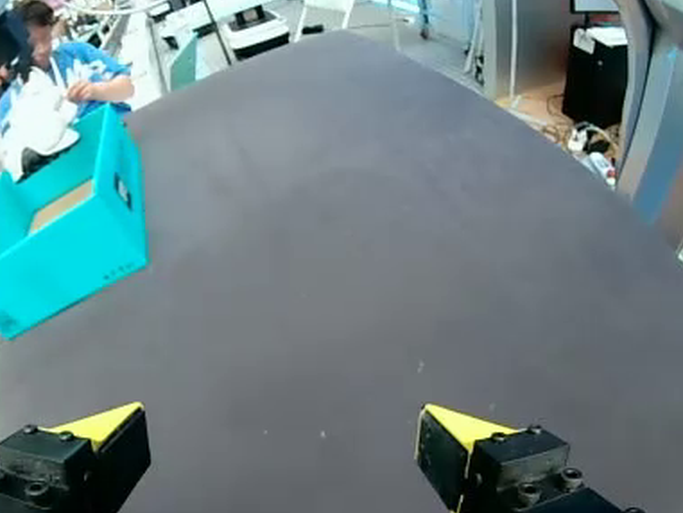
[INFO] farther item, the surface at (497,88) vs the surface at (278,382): the surface at (497,88)
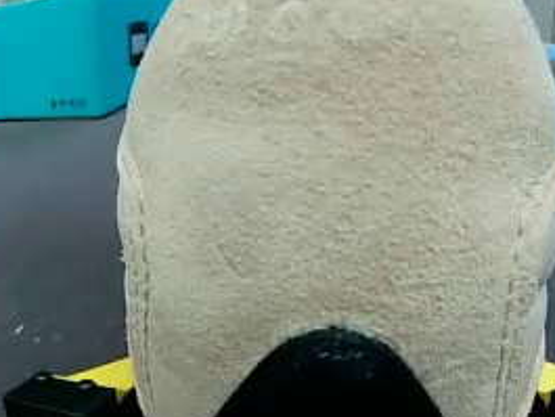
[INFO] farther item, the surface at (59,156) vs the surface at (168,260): the surface at (59,156)
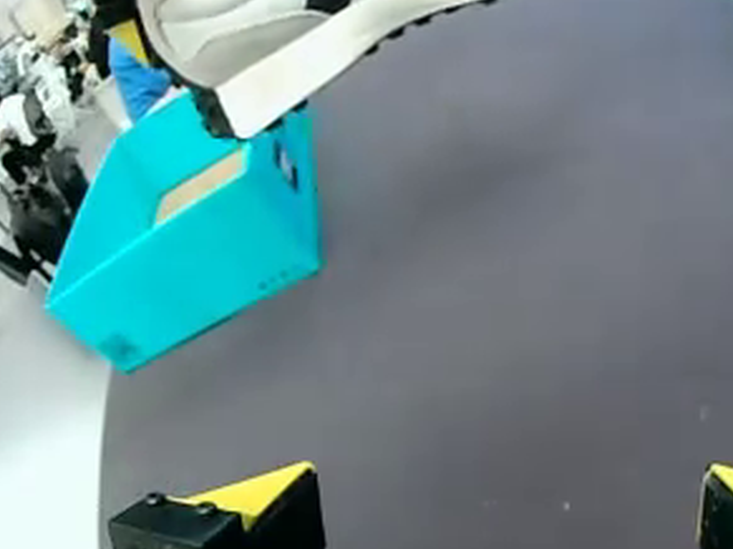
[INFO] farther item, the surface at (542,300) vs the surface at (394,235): the surface at (394,235)
